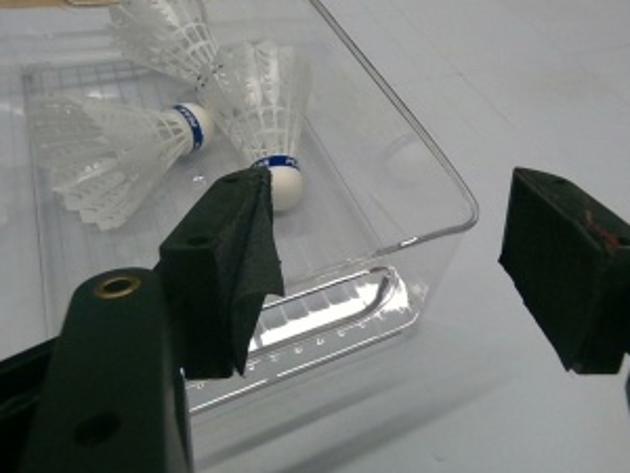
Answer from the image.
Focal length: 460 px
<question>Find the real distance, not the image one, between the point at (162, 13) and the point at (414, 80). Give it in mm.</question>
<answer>Roughly 174 mm.</answer>
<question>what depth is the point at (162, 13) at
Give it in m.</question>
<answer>Approximately 0.265 m.</answer>
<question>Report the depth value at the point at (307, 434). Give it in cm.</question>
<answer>It's about 17.7 cm away.</answer>
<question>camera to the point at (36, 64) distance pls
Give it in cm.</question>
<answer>About 31.0 cm from the camera.</answer>
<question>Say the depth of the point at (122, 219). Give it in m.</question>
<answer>Around 0.220 m.</answer>
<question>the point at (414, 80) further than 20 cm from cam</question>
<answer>Yes.</answer>
